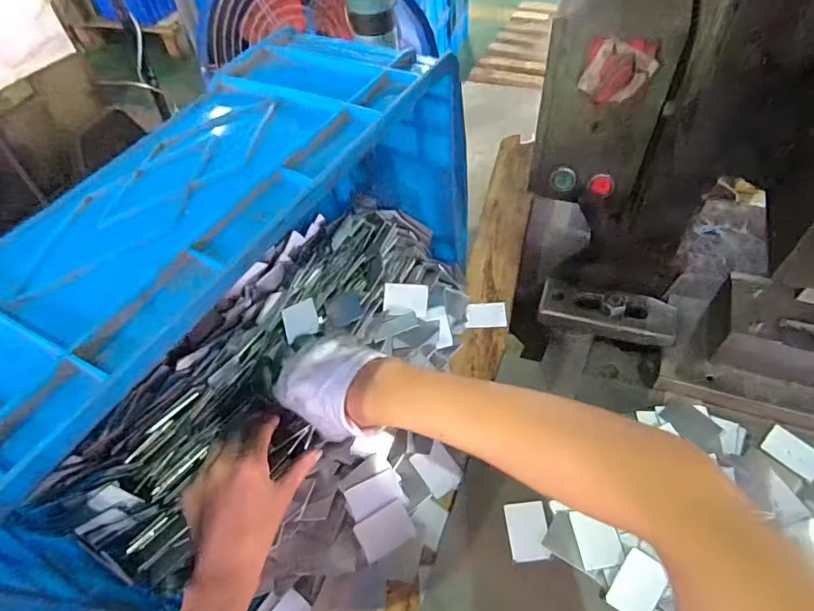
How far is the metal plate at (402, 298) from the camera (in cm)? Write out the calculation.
Opposite edges: (383, 301), (428, 301)
Actual size ~ 4.8 cm
Size in pixels = 428 - 383 = 45 px
Focal length ~ 490 px
Distance = focal length * actual size / size in pixels = 490 * 4.8 / 45 = 52.3 cm
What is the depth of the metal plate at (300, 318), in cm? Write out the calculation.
Opposite edges: (283, 327), (317, 313)
Actual size ~ 3.7 cm
Size in pixels = sqrt((317 - 283)**2 + (327 - 313)**2) = 37 px
Distance = focal length * actual size / size in pixels = 490 * 3.7 / 37 = 49.0 cm
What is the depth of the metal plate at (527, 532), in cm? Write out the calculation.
Opposite edges: (523, 502), (531, 562)
Actual size ~ 5.2 cm
Size in pixels = sqrt((531 - 523)**2 + (562 - 502)**2) = 61 px
Distance = focal length * actual size / size in pixels = 490 * 5.2 / 61 = 41.8 cm
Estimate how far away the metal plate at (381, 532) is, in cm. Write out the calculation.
Opposite edges: (360, 546), (410, 516)
Actual size ~ 5.1 cm
Size in pixels = sqrt((410 - 360)**2 + (546 - 516)**2) = 58 px
Distance = focal length * actual size / size in pixels = 490 * 5.1 / 58 = 43.1 cm
